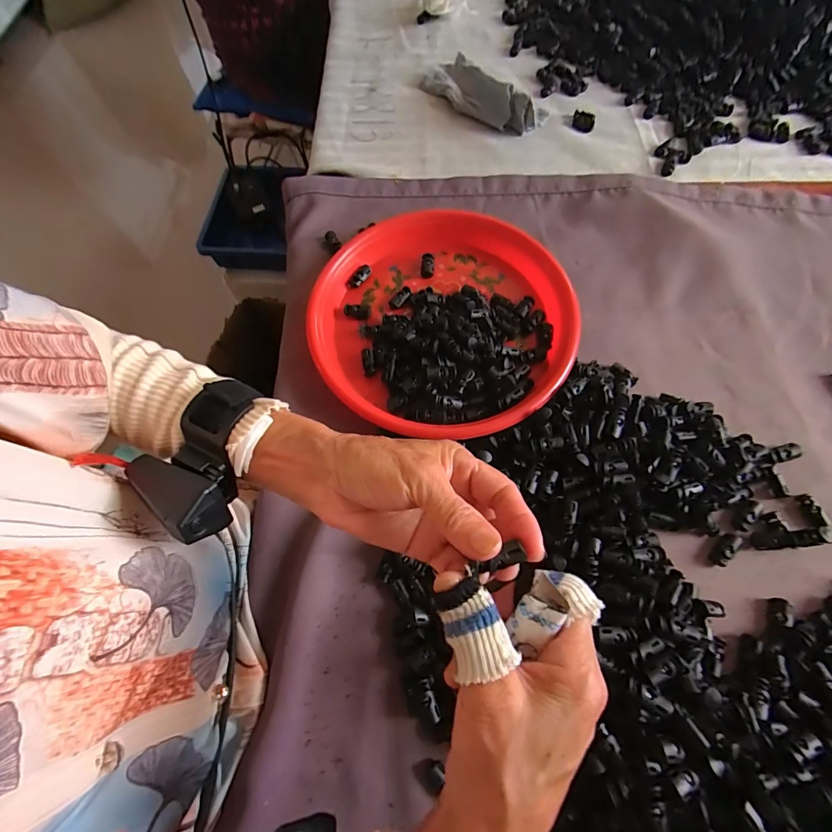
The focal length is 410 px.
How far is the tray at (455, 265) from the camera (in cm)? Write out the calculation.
Endpoints: (305, 323), (580, 323)
True size ≈ 27.1 cm
Size in the image = 580 − 305 = 275 px
Distance from the camera = focal length × true size ÷ size in the image = 410 × 27.1 ÷ 275 = 40.4 cm
